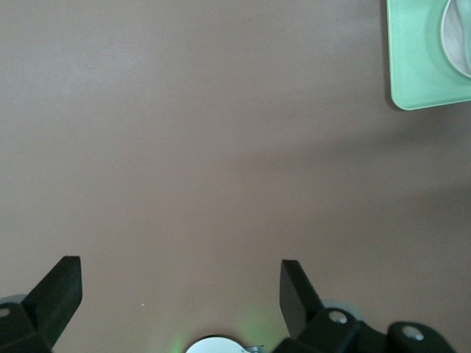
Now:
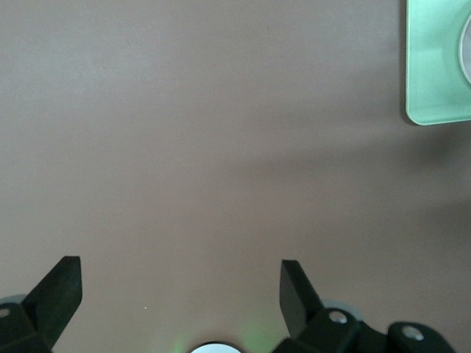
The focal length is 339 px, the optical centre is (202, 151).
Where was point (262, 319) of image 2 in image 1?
[260, 311]
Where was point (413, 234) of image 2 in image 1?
[405, 219]
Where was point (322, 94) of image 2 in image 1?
[307, 84]
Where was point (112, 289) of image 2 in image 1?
[109, 288]
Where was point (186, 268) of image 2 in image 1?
[181, 263]
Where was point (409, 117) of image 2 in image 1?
[395, 103]
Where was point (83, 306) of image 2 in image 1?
[83, 305]
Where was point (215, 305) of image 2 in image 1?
[211, 299]
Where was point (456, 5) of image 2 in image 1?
out of view
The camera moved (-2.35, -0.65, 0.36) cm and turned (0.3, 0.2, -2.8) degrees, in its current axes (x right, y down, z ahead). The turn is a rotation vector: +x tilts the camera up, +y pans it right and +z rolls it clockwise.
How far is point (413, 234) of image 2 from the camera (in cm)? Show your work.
Same point in image 1: (405, 219)
Lens distortion: small
With the camera's turn undone = (405, 219) rotated by (-0.3, -0.2, 2.8) degrees = (400, 231)
Parallax in x = 400 - 413 = -13 px
Pixels from centre = 400 - 202 = 198 px
Depth = (focal length * move right - pixels from centre * move ahead) / parallax = (339 * (-2.35) - 198 * 0.36) / (-13) = (-796.65 - 71.28) / (-13) = -867.93 / (-13) = 66.8 cm
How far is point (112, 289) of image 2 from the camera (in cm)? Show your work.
Same point in image 1: (109, 288)
Lens distortion: small
With the camera's turn undone = (109, 288) rotated by (-0.3, -0.2, 2.8) degrees = (101, 285)
Parallax in x = 101 - 112 = -11 px
Pixels from centre = 101 - 202 = -101 px
Depth = (focal length * move right - pixels from centre * move ahead) / parallax = (339 * (-2.35) - (-101) * 0.36) / (-11) = (-796.65 - (-36.36)) / (-11) = -760.29 / (-11) = 69.1 cm
